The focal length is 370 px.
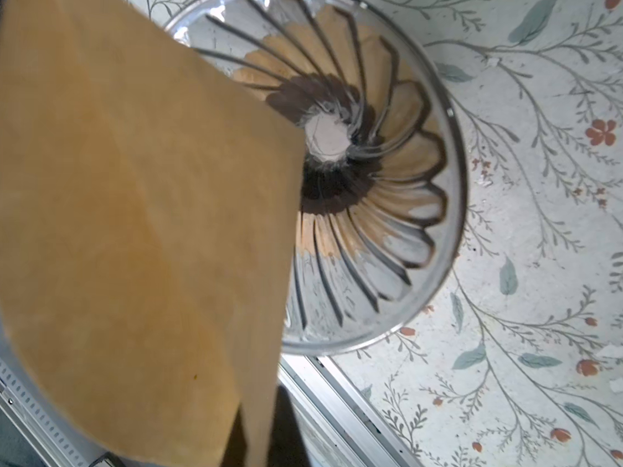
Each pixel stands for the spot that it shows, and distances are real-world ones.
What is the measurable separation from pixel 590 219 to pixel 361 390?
0.675 feet

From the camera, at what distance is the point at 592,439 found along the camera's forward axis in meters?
0.293

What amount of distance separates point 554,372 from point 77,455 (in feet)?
2.024

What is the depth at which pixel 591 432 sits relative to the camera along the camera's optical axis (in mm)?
291

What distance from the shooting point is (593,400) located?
0.282 m

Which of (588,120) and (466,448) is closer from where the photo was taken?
(588,120)

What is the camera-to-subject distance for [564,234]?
0.799ft

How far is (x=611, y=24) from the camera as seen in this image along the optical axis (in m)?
0.197

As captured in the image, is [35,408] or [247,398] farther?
[35,408]

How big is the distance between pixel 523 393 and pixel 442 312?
7.6cm

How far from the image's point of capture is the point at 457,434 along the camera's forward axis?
0.326 m

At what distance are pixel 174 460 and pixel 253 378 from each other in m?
0.026

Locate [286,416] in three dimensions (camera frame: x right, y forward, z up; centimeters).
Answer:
(-0.6, 8.4, -3.6)

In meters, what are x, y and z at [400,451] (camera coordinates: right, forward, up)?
(0.073, 0.352, -0.173)

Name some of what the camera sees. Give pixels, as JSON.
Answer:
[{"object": "dripper", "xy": [387, 216]}, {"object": "coffee filter", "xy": [129, 192]}]

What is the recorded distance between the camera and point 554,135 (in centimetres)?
22.3

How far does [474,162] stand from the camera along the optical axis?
240 millimetres

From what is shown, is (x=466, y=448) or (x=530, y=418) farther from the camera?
(x=466, y=448)
